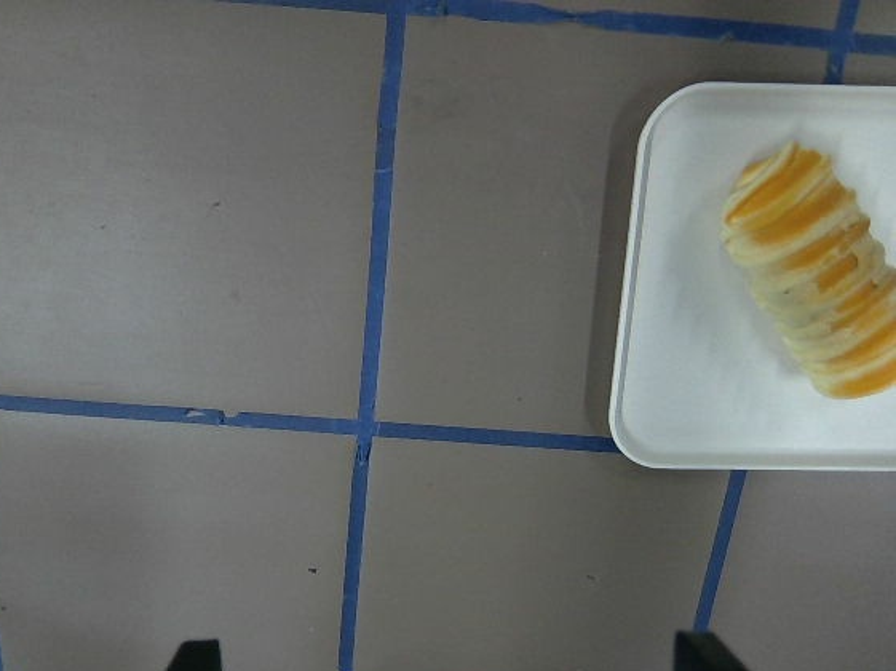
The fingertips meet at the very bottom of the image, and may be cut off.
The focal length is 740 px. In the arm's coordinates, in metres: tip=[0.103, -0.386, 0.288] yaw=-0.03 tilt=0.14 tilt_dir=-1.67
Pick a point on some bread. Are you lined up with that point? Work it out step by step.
Bread: at (802, 243)
Spot straight below the gripper: (412, 357)
Offset right in the image ≈ 0.202 m
Offset up in the image ≈ 0.065 m
Image right, in the arm's axes = (cos(yaw), sin(yaw)) = (cos(-0.03), sin(-0.03)) = (1.000, -0.030)
Image up, in the arm's axes = (-sin(yaw), cos(yaw)) = (0.030, 1.000)
Move = offset right * image right + offset up * image up = 0.202 * (1.000, -0.030) + 0.065 * (0.030, 1.000) = (0.204, 0.059) m
New position = tip + move = (0.103, -0.386) + (0.204, 0.059) = (0.307, -0.327) m
Length of the move = sqrt(0.204^2 + 0.059^2) = 0.212 m
Lined up (within 0.02 m)? 0.212 >= 0.02, so no
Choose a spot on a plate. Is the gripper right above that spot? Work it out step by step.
Plate: at (709, 390)
Spot straight below the gripper: (412, 357)
Offset right in the image ≈ 0.180 m
Offset up in the image ≈ -0.026 m
Image right, in the arm's axes = (cos(yaw), sin(yaw)) = (cos(-0.03), sin(-0.03)) = (1.000, -0.030)
Image up, in the arm's axes = (-sin(yaw), cos(yaw)) = (0.030, 1.000)
Move = offset right * image right + offset up * image up = 0.180 * (1.000, -0.030) + (-0.026) * (0.030, 1.000) = (0.179, -0.031) m
New position = tip + move = (0.103, -0.386) + (0.179, -0.031) = (0.282, -0.417) m
Length of the move = sqrt(0.179^2 + (-0.031)^2) = 0.182 m
Lined up (within 0.02 m)? 0.182 >= 0.02, so no
